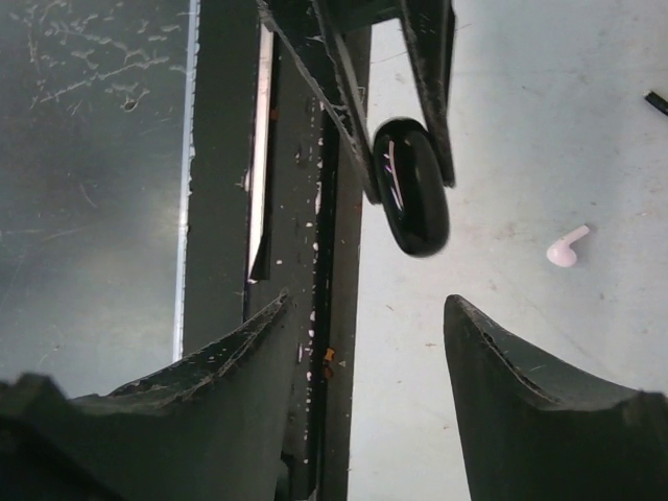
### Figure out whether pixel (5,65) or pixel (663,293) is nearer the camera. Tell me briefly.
Pretty sure it's pixel (663,293).

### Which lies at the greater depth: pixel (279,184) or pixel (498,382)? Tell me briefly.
Farther: pixel (279,184)

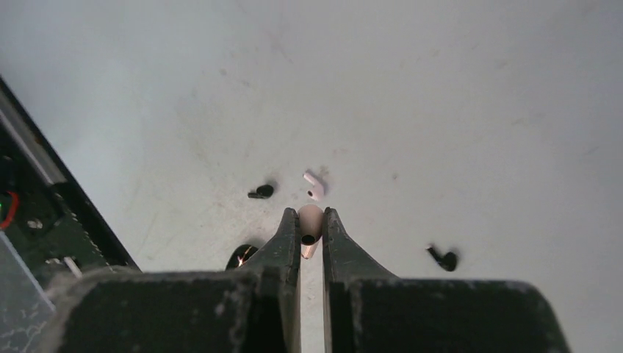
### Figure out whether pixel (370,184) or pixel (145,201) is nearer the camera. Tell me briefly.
Pretty sure it's pixel (370,184).

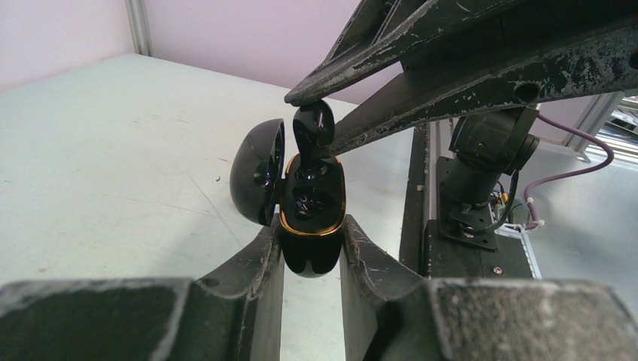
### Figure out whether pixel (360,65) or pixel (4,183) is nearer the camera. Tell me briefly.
Pretty sure it's pixel (360,65).

